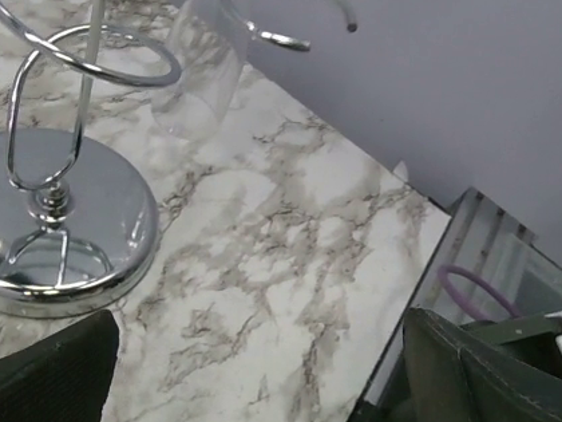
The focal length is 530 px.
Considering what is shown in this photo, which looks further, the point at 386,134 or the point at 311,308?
the point at 386,134

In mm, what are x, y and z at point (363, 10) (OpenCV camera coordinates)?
(80, -195, 528)

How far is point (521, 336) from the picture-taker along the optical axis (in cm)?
26.2

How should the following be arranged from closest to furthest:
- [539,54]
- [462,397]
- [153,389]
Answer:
[462,397] < [153,389] < [539,54]

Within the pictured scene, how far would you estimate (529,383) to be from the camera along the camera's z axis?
3.44 inches

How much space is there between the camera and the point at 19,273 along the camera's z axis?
31.8 cm

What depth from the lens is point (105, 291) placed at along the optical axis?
13.33 inches

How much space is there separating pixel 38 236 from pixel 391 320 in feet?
0.904

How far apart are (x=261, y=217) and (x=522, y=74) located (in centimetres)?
27.4

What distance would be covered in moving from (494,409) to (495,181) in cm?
51.2

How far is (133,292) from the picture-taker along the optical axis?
0.358 meters

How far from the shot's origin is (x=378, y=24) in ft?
1.734

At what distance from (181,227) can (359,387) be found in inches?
7.15

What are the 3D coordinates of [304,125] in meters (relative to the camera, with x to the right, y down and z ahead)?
(0.024, -0.086, 0.542)

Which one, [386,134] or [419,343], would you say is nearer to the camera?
[419,343]

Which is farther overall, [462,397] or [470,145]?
[470,145]

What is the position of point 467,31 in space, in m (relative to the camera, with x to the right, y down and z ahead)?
(0.171, -0.163, 0.491)

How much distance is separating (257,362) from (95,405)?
9.58 inches

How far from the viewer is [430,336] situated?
122 millimetres

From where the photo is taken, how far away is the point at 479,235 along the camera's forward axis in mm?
544

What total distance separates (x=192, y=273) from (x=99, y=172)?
3.88 inches

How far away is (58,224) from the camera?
13.60 inches

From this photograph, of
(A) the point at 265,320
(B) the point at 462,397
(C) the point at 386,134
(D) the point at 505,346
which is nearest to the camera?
(B) the point at 462,397
